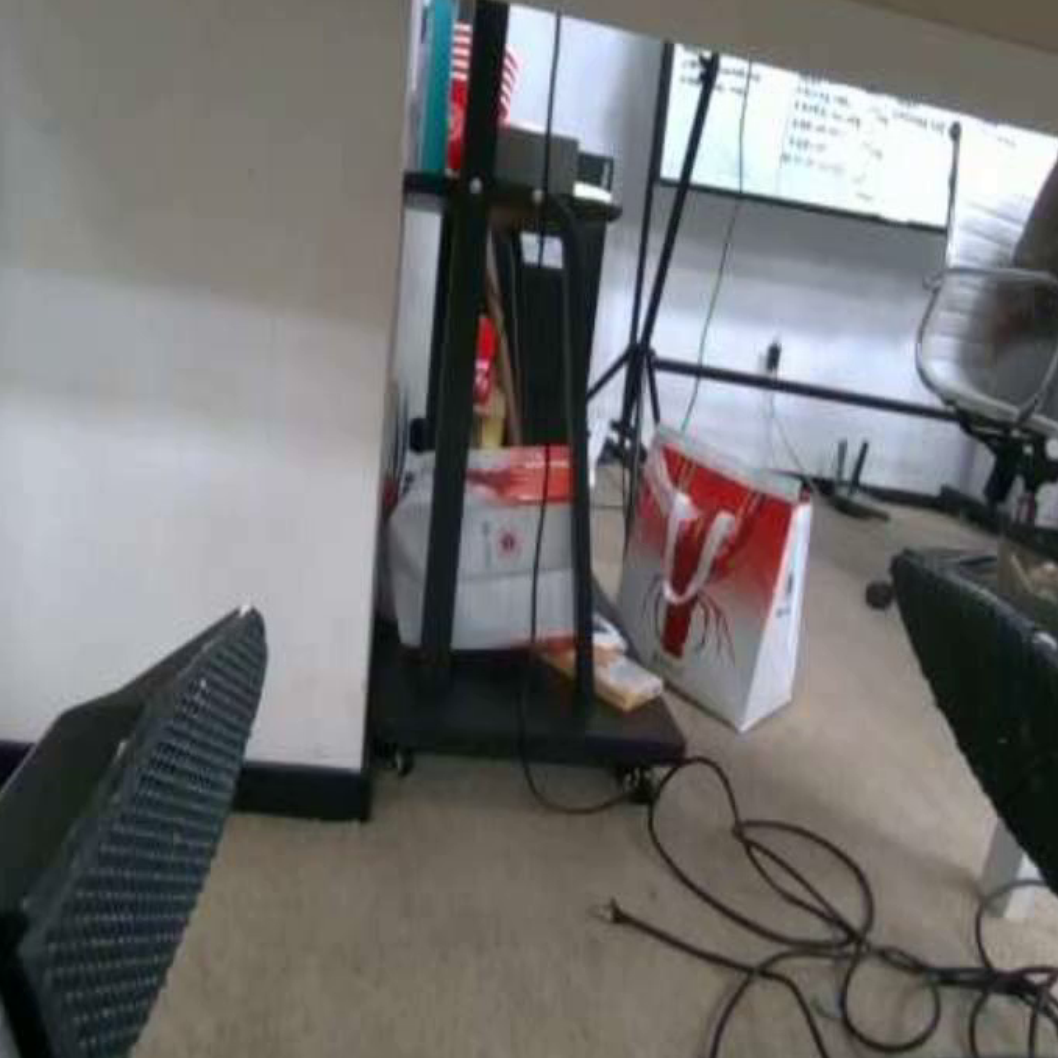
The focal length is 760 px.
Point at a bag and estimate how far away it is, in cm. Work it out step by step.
Position in the image: (715, 559)
Opposite edges: (624, 563), (801, 598)
Apparent span = √((801 - 624)² + (598 - 563)²) = 180 px
Physical span ≈ 29.8 cm
Distance = focal length × physical span / apparent span = 760 × 29.8 / 180 = 125.8 cm
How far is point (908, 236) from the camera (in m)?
2.866
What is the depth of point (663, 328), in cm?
285.2
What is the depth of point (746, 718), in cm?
121.4
